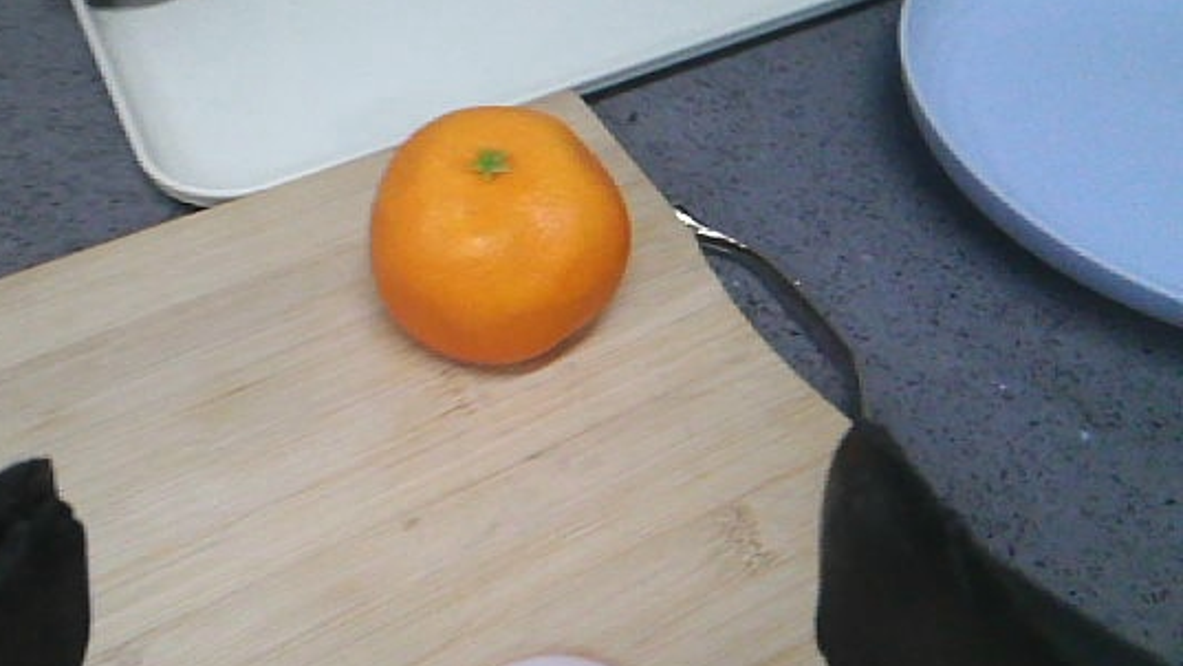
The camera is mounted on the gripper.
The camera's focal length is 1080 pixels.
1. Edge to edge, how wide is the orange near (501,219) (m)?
0.071 meters
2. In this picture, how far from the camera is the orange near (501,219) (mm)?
283 millimeters
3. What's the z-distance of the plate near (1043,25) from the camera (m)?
0.429 meters
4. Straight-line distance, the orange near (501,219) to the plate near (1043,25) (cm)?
27.6 centimeters
